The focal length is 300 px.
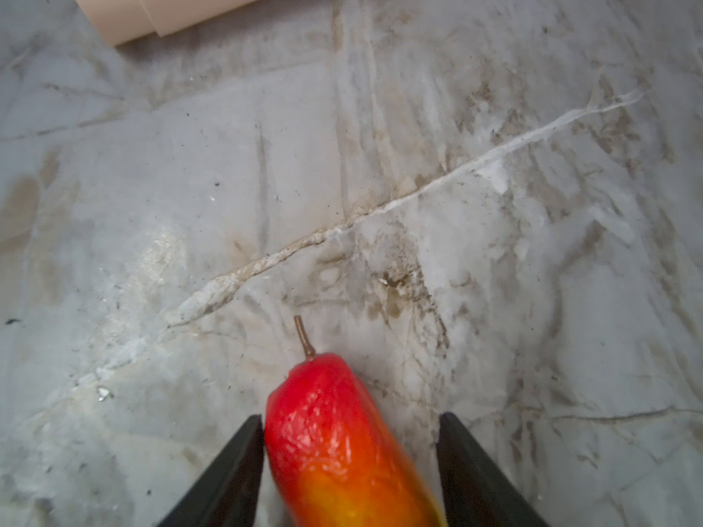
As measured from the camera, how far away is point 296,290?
123 mm

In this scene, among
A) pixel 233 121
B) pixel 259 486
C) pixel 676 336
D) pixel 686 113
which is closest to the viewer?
pixel 259 486

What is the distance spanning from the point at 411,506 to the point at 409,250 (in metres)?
0.088

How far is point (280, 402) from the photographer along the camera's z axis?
8.8cm

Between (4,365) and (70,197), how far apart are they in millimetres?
58

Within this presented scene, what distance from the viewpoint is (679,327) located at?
6.16 inches

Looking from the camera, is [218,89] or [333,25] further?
[333,25]

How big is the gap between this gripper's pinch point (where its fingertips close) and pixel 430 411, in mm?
44

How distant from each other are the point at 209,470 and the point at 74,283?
88 millimetres

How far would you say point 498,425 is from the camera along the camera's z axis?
0.127 metres

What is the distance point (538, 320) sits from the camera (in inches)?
5.57

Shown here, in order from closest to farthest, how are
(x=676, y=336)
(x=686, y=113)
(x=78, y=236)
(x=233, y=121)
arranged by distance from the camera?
(x=78, y=236) → (x=233, y=121) → (x=676, y=336) → (x=686, y=113)

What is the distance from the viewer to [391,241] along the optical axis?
0.136 metres

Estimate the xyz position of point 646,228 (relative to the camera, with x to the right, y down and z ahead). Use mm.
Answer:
(167, -19, 167)

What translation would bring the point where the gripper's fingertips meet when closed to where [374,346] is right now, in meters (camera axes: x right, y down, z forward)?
(0.011, -0.017, 0.029)

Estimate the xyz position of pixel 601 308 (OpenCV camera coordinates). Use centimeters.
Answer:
(12.7, 2.1, 15.0)

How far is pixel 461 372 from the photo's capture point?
0.129 m

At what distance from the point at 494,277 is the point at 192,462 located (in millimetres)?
142

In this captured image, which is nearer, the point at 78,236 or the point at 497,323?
the point at 78,236

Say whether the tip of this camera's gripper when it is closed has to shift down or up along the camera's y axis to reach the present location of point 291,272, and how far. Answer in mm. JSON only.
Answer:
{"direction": "up", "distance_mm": 46}

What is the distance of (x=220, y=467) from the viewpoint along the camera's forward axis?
0.071m

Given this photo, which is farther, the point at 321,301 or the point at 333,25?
the point at 333,25

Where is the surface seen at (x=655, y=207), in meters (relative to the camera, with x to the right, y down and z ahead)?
(0.177, -0.031, 0.172)

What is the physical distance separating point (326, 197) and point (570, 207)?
0.436ft

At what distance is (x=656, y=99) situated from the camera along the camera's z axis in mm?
193

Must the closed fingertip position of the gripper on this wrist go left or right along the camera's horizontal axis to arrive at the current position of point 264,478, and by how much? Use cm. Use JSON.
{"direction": "left", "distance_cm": 3.0}

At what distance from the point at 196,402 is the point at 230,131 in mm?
105
